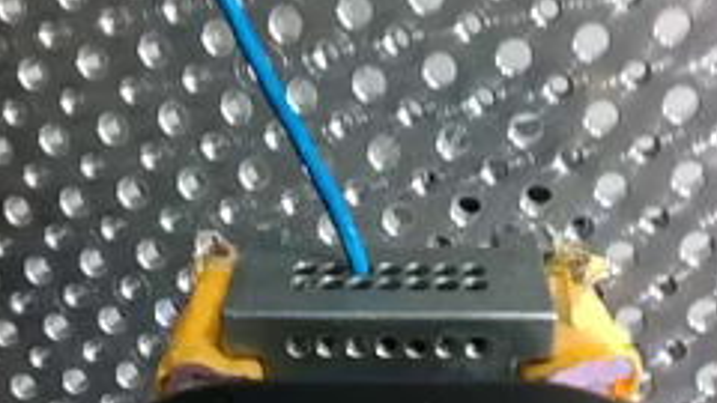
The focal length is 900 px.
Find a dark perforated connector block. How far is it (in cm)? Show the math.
Position in the image: (446, 317)
Edges: (225, 319), (553, 312)
Size in pixels = √((553 − 225)² + (319 − 312)²) = 328 px
Physical size ≈ 4.2 cm
Distance from the camera = focal length × physical size / size in pixels = 900 × 4.2 / 328 = 11.5 cm
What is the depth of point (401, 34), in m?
0.240
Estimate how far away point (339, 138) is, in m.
0.253
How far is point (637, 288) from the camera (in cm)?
24.9
